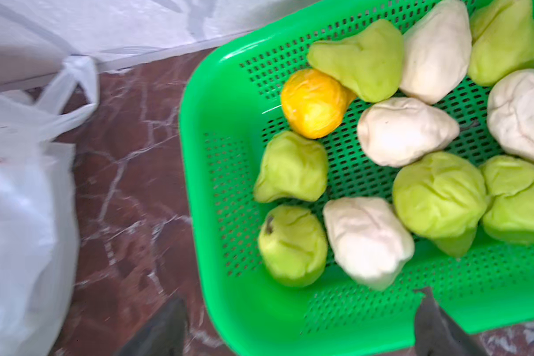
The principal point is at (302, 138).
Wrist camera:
Write the position of the green pear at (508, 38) relative to the camera as x, y, z, in mm, using the axes x right, y down, z forward.
[179, -81, 252]
